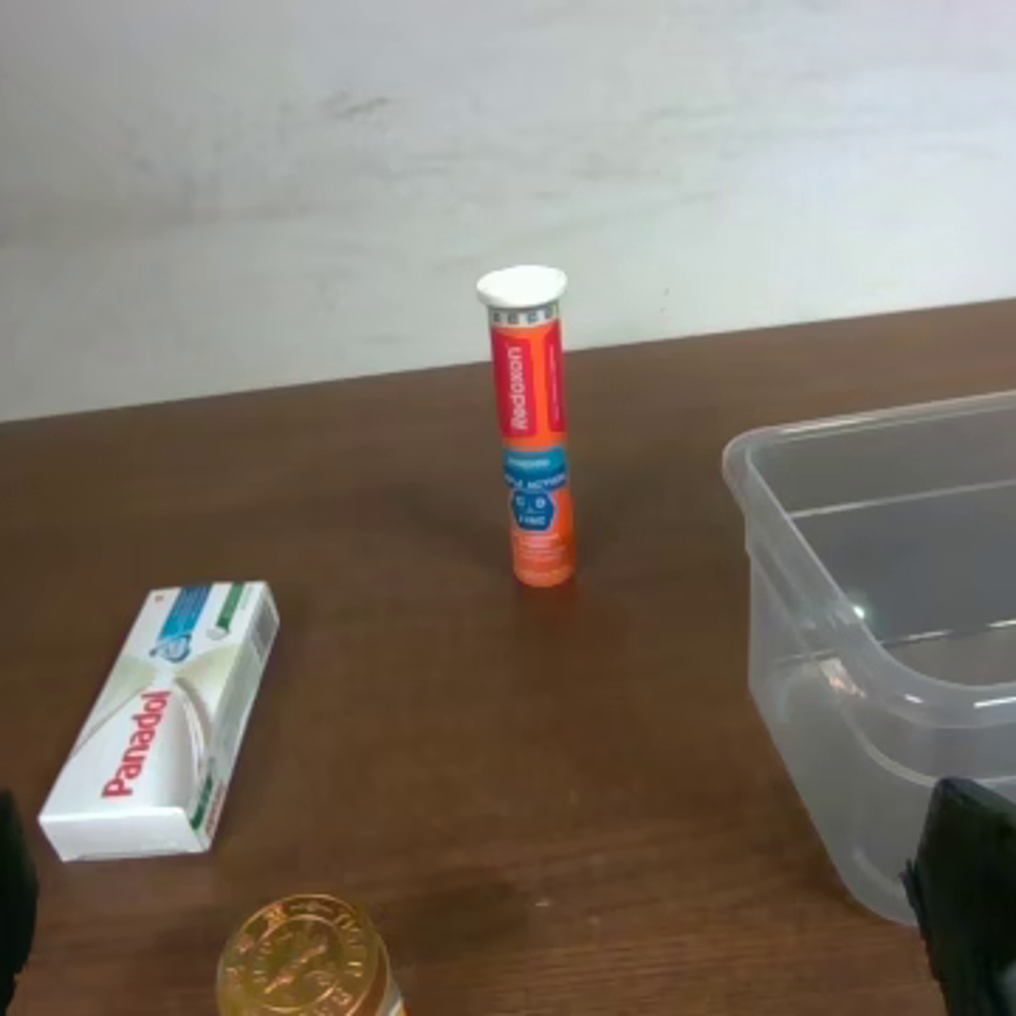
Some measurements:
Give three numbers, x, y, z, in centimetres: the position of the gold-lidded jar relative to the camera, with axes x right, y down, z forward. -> (-4.0, 10.5, 20.9)
